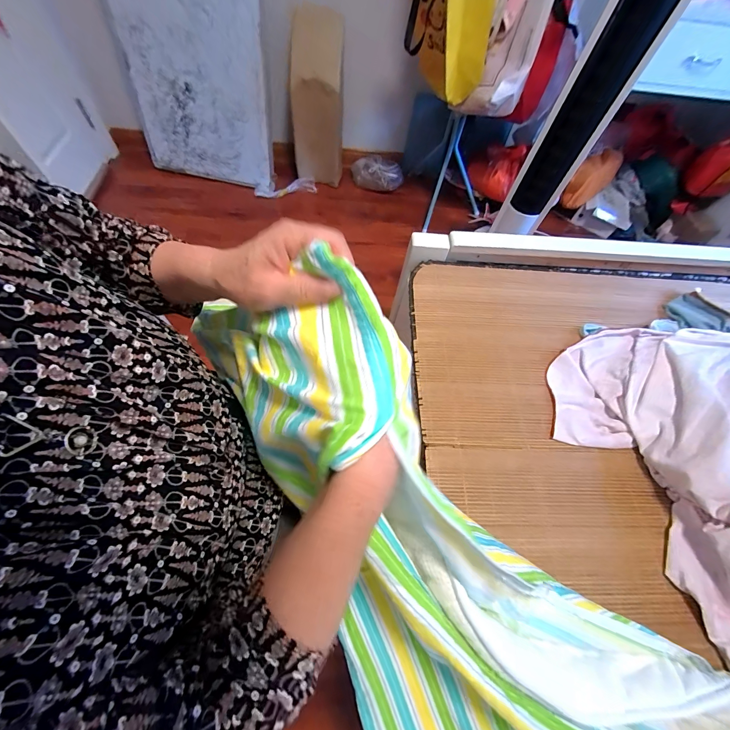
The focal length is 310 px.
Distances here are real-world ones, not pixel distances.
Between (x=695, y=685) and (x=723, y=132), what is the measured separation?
179.1 cm

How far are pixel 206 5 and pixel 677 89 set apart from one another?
5.491ft

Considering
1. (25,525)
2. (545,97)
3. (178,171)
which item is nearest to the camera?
(25,525)

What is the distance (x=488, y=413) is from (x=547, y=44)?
43.35 inches

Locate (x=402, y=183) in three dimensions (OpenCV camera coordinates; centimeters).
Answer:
(18.4, -88.3, 153.1)

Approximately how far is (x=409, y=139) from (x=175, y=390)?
171.3cm

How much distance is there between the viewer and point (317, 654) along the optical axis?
0.208 meters

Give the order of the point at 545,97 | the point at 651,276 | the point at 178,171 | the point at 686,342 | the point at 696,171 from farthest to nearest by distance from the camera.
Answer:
1. the point at 178,171
2. the point at 696,171
3. the point at 545,97
4. the point at 651,276
5. the point at 686,342

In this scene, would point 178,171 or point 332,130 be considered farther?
point 178,171

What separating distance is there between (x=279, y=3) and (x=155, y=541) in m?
1.699

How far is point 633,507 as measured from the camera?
2.010ft

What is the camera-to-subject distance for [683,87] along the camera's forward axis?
1.055 metres

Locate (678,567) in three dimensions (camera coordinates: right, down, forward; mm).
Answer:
(562, 363, 563)

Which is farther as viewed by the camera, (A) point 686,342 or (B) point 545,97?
(B) point 545,97

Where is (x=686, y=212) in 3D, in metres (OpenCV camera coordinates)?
(1.451, -0.688, 1.420)

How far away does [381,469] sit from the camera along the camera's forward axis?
0.205 m

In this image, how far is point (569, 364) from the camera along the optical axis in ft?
2.413

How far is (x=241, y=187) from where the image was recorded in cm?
157.7

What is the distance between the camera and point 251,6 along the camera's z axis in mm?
1143

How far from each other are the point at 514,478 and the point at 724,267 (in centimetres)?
91.2

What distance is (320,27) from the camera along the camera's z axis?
1.130 metres

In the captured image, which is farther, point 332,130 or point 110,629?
point 332,130

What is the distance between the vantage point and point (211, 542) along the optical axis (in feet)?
0.838
